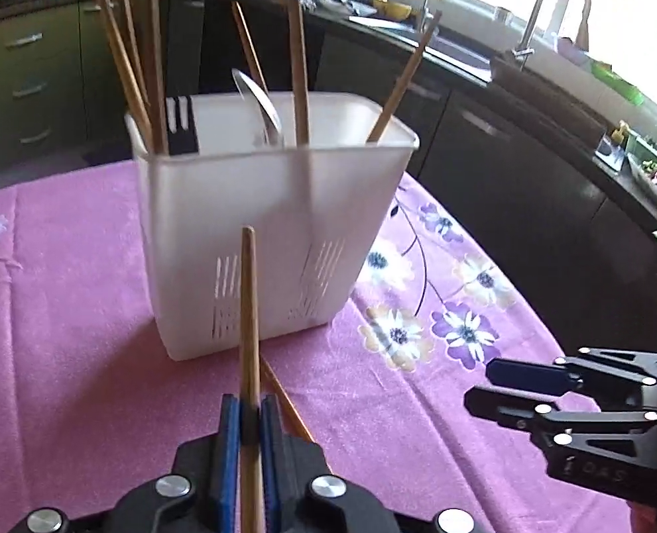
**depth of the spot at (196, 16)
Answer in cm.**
132.6 cm

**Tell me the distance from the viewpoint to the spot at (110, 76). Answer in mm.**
1438 mm

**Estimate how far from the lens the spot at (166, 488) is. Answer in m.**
0.069 m

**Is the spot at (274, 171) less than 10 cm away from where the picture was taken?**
Nope

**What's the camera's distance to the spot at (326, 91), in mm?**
1099 mm

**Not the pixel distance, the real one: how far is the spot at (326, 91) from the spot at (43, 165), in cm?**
128.3 cm

